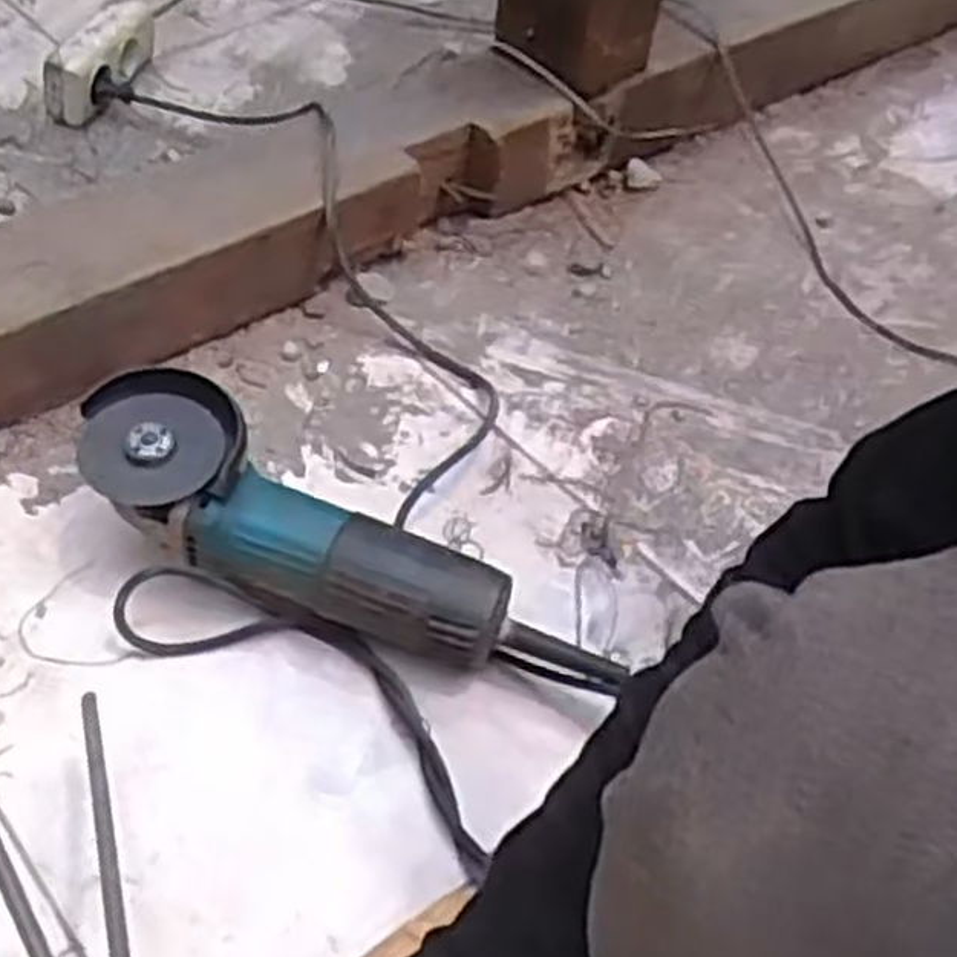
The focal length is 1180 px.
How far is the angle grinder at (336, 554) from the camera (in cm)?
70.0
